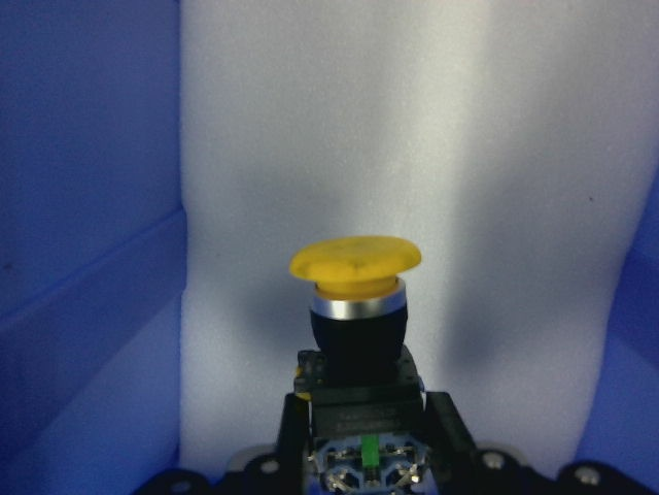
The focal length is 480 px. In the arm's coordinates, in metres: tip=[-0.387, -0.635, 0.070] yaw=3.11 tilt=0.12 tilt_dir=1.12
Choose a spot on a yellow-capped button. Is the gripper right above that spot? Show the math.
Yellow-capped button: at (351, 268)
Spot straight below the gripper: (366, 420)
Gap right in the picture: about -0.004 m
Gap up in the picture: about 0.055 m
Picture right, in the arm's axes = (cos(yaw), sin(yaw)) = (cos(3.11), sin(3.11)) = (-1.000, 0.032)
Picture up, in the arm's axes = (-sin(yaw), cos(yaw)) = (-0.032, -1.000)
Move = gap right * picture right + gap up * picture up = -0.004 * (-1.000, 0.032) + 0.055 * (-0.032, -1.000) = (0.002, -0.055) m
New position = tip + move = (-0.387, -0.635) + (0.002, -0.055) = (-0.385, -0.690) m
Distance to move = sqrt(0.002^2 + (-0.055)^2) = 0.055 m
Lined up (within 0.02 m)? 0.055 >= 0.02, so no
